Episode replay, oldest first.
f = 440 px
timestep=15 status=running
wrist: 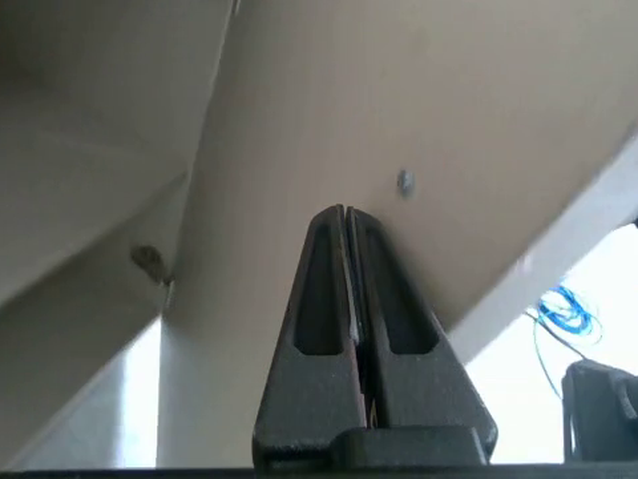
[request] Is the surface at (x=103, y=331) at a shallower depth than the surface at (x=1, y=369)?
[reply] No
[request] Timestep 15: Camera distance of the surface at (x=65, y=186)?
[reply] 40.7 cm
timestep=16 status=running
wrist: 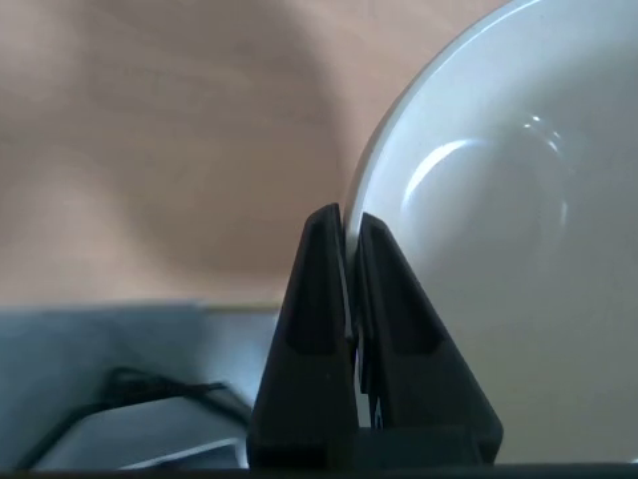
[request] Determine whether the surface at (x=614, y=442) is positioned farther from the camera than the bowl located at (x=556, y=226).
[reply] No
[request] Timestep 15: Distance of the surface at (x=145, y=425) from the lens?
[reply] 64.4 cm
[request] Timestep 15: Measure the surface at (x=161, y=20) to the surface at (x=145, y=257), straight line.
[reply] 30.7 cm
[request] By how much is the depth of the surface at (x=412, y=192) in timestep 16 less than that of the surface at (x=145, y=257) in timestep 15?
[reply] 43.3 cm
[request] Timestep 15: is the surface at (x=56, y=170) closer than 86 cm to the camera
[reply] Yes
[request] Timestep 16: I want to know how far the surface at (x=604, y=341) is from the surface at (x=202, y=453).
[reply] 63.4 cm
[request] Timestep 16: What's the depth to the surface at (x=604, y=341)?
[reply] 16.0 cm
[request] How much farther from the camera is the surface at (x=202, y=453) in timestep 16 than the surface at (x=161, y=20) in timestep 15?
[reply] 23.8 cm
